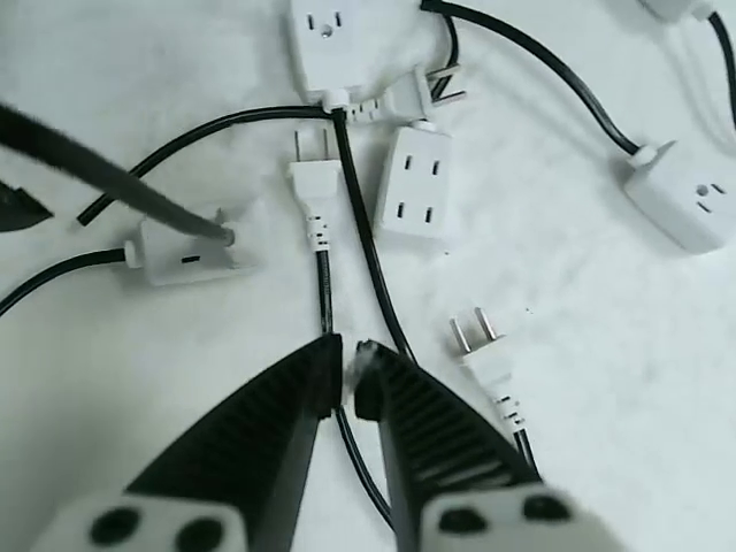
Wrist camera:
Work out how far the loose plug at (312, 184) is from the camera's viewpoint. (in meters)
0.226 meters, roughly.

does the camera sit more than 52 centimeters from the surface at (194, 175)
no

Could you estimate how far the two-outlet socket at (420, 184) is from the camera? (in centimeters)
Roughly 21.8 centimeters from the viewpoint.

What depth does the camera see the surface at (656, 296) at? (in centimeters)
The depth is 24.0 centimeters.

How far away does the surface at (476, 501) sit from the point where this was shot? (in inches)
Maybe 3.1 inches.

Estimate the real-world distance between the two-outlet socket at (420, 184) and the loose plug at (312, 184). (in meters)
About 0.047 meters apart.

